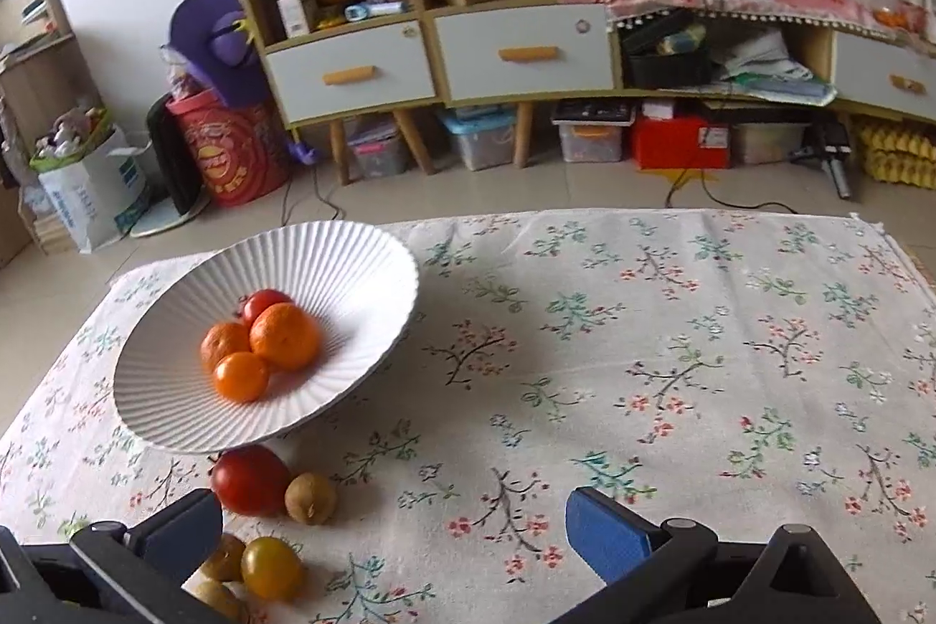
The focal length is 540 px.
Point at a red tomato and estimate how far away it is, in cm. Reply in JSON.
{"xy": [248, 480], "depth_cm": 25.2}
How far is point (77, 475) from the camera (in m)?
0.325
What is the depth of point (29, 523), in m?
0.300
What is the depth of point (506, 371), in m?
0.298
